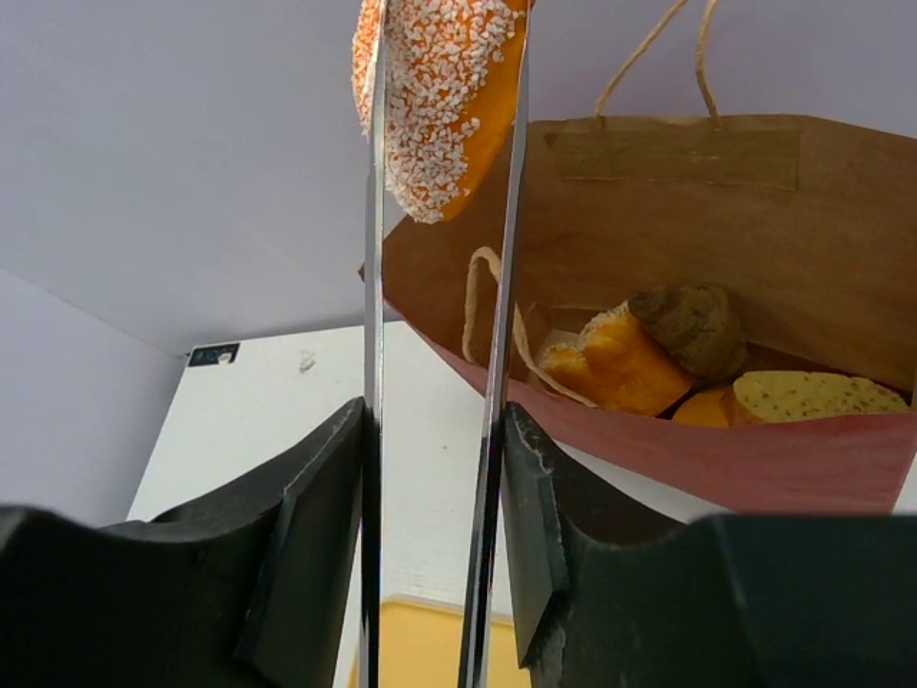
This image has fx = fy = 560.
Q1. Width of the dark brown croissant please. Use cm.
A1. 8.2 cm

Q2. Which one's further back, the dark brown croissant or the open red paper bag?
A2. The dark brown croissant

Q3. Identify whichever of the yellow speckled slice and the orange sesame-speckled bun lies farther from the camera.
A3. The yellow speckled slice

